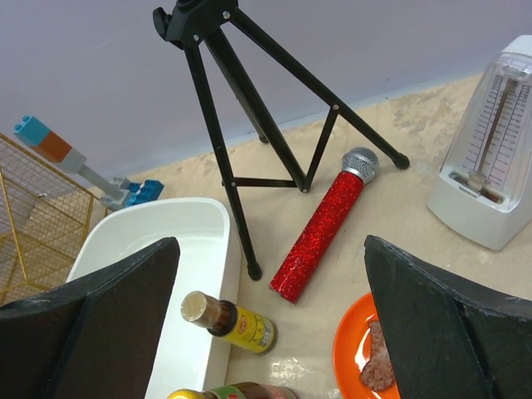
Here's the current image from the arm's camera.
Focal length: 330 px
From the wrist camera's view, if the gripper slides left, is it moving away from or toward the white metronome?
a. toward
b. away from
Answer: b.
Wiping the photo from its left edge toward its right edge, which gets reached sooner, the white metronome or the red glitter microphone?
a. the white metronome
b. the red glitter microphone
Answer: b.
